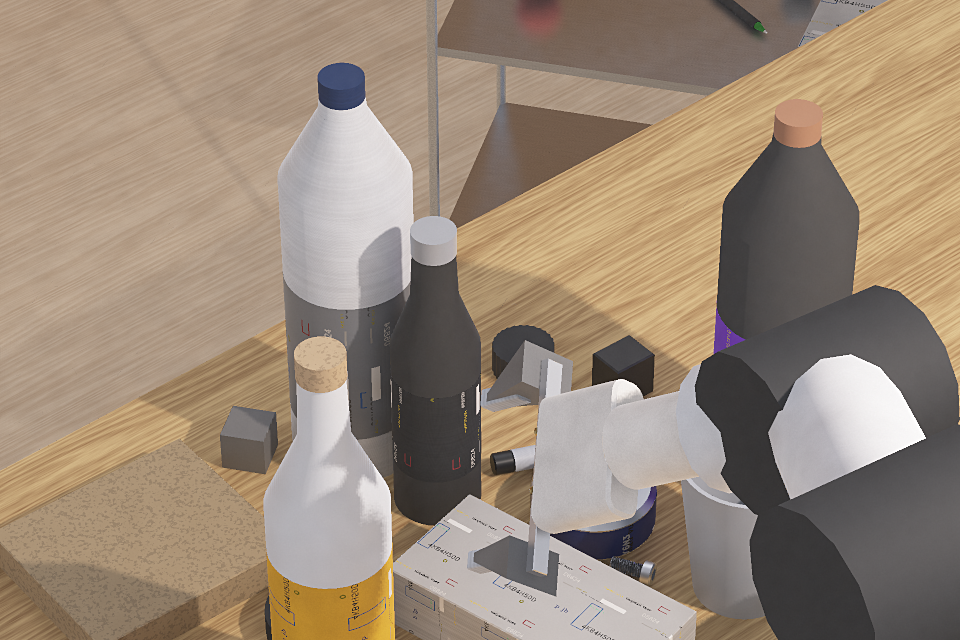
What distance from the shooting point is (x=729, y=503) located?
1898mm

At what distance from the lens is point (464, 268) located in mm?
2261

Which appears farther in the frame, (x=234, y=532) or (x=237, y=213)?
(x=237, y=213)

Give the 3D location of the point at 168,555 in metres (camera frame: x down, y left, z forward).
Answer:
(0.155, 0.205, 1.985)

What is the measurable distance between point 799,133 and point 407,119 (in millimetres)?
2102

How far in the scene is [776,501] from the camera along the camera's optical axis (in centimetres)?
149.6

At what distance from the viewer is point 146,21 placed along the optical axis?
4.127 meters

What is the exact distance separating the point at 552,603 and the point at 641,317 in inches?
14.01

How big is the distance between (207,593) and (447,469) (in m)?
0.182

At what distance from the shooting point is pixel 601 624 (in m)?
1.905

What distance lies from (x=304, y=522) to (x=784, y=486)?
1.240 feet

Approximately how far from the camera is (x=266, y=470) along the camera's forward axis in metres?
2.086

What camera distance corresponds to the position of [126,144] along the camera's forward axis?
390.9 cm

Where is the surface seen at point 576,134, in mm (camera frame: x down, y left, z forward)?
(-212, -110, 3449)

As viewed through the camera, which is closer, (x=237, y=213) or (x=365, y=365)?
(x=365, y=365)

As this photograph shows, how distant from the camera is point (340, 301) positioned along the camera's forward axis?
6.482ft

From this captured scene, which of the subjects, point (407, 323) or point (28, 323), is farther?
point (28, 323)
